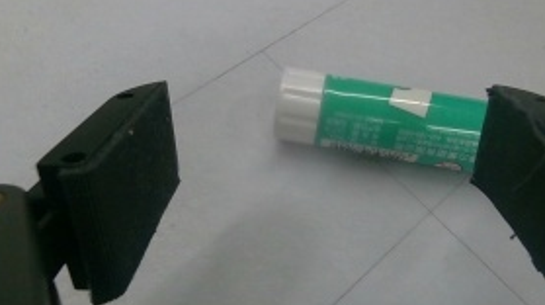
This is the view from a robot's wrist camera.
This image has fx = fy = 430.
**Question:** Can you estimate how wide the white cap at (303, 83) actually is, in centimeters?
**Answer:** Probably around 1.4 cm.

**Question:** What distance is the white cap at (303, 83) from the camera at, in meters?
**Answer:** It's about 0.143 m away.

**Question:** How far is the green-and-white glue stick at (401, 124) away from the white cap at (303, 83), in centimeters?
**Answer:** ~3.5 cm

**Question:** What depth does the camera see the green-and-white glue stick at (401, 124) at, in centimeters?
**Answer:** About 14.0 cm.

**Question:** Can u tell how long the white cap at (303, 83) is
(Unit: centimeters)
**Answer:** I'd guess 2.4 cm.

